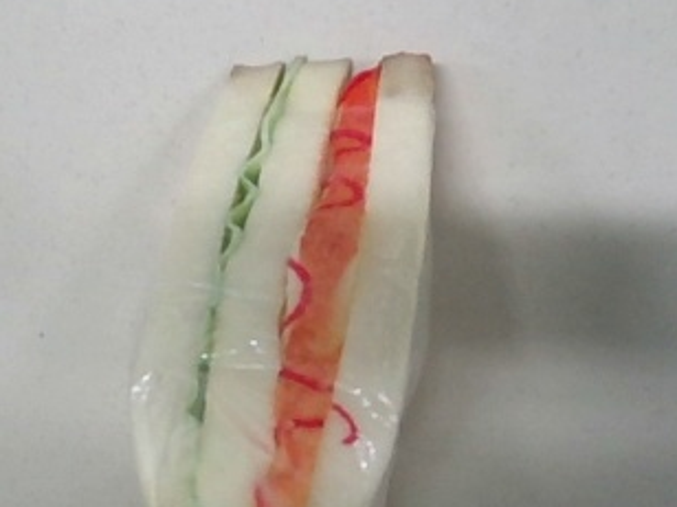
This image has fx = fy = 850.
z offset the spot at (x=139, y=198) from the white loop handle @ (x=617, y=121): No white loop handle visible.
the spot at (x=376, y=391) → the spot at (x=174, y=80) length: 9.5 cm.
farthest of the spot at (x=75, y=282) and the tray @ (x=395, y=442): No tray in this image.
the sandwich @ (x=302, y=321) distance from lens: 15.4 cm.
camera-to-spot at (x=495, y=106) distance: 19.3 cm.
